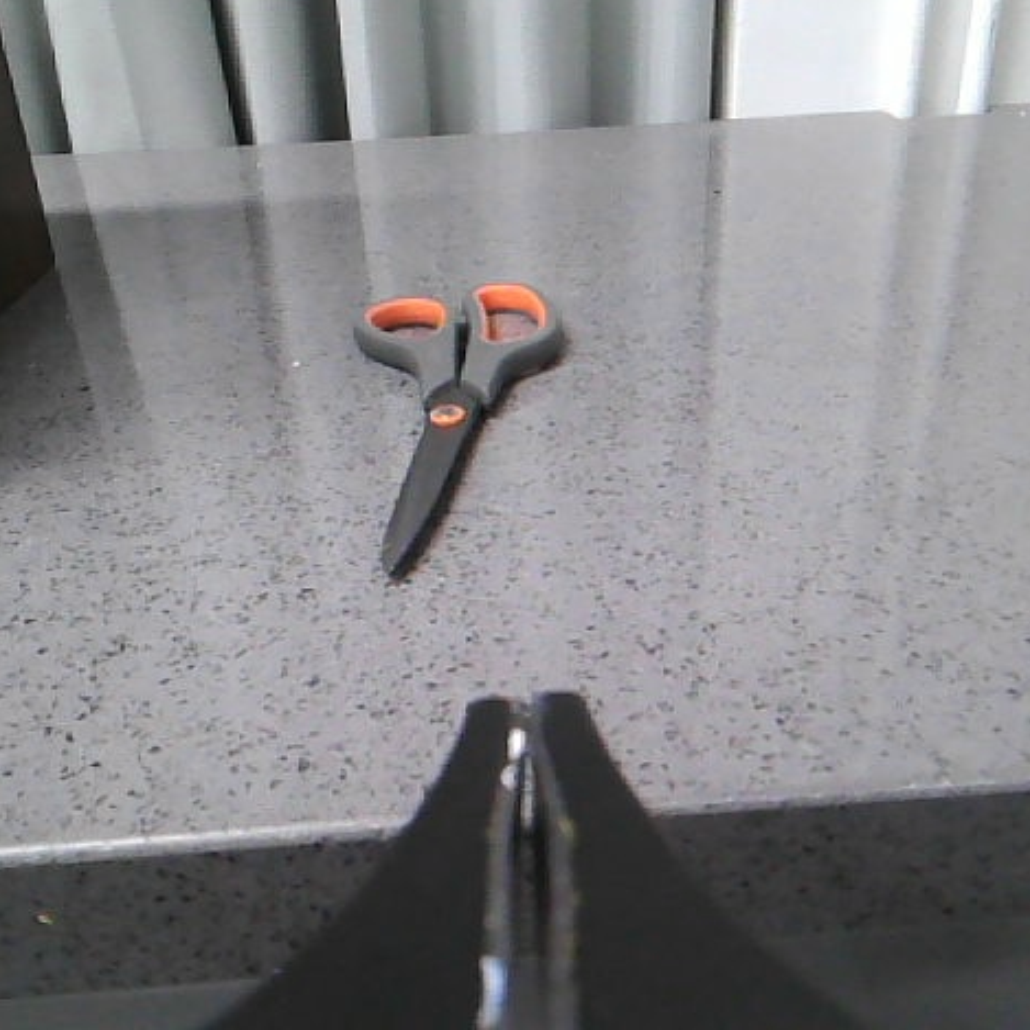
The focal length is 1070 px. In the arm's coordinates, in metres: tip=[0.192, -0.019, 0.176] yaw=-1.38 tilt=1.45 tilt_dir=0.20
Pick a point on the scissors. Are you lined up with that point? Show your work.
Scissors: pixel (464, 359)
Where the gripper would land, going straight down: below the picture
Gap right in the picture ≈ -0.024 m
Gap up in the picture ≈ 0.271 m
Picture right, in the arm's axes = (cos(yaw), sin(yaw)) = (cos(-1.38), sin(-1.38)) = (0.190, -0.982)
Picture up, in the arm's axes = (-sin(yaw), cos(yaw)) = (0.982, 0.190)
Move = gap right × picture right + gap up × picture up = -0.024 × (0.190, -0.982) + 0.271 × (0.982, 0.190) = (0.262, 0.075) m
New position = tip + move = (0.192, -0.019) + (0.262, 0.075) = (0.454, 0.056) m
Distance to move = √(0.262² + 0.075²) = 0.273 m
Lined up (within 0.02 m)? 0.273 ≥ 0.02, so no
